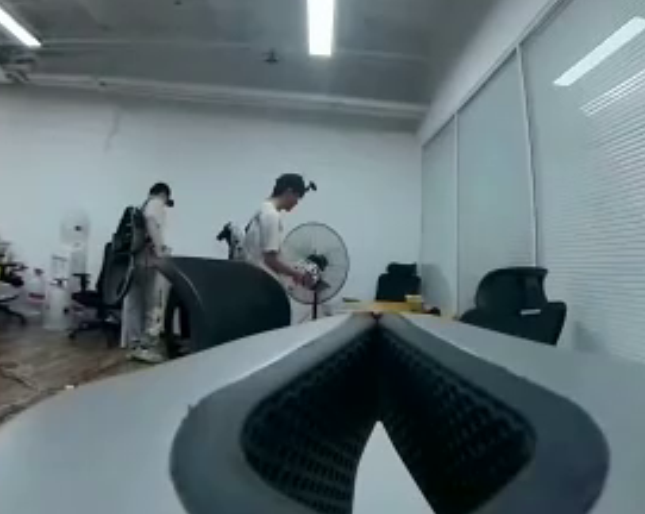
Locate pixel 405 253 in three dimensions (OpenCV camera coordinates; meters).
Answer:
(0.936, -0.018, 4.086)

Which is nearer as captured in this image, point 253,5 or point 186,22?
point 253,5

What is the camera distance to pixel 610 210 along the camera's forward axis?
42.56 inches

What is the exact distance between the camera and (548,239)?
1.504m

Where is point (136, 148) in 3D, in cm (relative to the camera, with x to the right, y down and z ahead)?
(-220.1, -114.2, 393.0)

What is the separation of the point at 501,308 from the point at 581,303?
386 mm

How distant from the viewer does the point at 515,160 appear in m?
1.764

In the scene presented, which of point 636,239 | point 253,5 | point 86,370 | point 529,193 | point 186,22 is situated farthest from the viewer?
point 186,22

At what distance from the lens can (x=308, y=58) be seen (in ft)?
12.385

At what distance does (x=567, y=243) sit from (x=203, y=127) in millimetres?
3834

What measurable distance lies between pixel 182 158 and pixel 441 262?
300.9 centimetres

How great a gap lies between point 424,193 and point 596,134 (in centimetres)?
273.4

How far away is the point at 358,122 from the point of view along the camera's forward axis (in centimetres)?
398.6

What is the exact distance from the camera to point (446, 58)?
2.841m

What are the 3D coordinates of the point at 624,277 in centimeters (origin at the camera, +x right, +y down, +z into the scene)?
(103.7, 14.2, 103.8)

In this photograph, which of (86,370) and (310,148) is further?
(310,148)

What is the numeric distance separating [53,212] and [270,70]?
10.158ft

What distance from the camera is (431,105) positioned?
132.67 inches

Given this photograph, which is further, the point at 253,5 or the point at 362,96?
the point at 362,96

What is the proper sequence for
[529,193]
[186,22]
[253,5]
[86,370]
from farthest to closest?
[186,22]
[253,5]
[86,370]
[529,193]

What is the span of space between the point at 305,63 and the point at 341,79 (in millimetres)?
476

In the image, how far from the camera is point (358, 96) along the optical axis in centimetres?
384.4

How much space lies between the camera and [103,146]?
3908 millimetres
